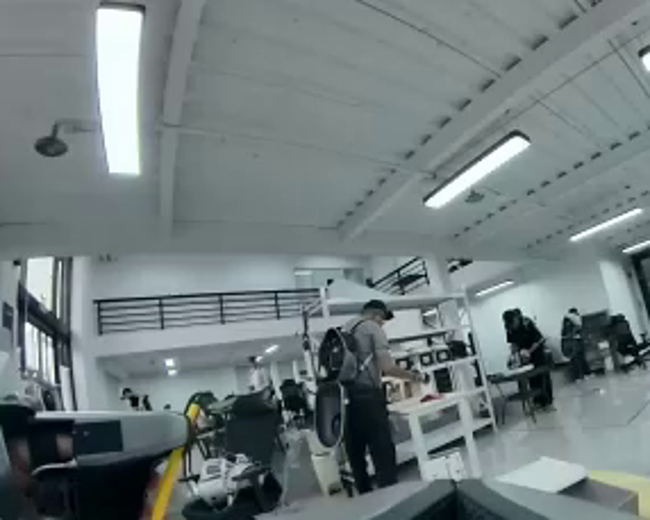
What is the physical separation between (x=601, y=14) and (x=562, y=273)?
12.486 feet

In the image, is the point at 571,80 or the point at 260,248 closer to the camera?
the point at 571,80

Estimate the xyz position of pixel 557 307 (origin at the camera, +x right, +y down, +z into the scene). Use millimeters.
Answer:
(3365, 629, 4201)

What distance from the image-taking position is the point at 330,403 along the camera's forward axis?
2.223 meters

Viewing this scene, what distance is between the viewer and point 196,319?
589.9cm

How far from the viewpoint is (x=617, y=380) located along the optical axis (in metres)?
3.636

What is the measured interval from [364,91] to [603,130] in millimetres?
2395

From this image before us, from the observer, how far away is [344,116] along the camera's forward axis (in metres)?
2.663

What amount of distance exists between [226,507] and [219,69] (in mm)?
2659

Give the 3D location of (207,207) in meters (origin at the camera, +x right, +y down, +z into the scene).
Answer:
(-1.203, -0.539, 3.717)

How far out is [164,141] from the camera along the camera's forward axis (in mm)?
2403

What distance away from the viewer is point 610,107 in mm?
2319

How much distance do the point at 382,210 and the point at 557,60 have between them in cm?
219.6

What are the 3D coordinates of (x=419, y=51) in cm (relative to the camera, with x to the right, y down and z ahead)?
(51.6, -137.2, 206.3)

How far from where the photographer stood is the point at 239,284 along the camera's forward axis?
5.624 m

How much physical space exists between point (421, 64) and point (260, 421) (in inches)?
108.06

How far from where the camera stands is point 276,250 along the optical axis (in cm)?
417.4

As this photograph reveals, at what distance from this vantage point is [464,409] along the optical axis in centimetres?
244.7

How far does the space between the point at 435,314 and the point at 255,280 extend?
2.834 m

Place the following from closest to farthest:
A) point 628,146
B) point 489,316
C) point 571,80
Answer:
1. point 571,80
2. point 628,146
3. point 489,316

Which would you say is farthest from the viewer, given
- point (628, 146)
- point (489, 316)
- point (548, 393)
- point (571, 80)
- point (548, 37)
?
point (489, 316)

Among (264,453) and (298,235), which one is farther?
(298,235)

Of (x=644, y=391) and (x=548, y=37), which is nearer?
(x=548, y=37)
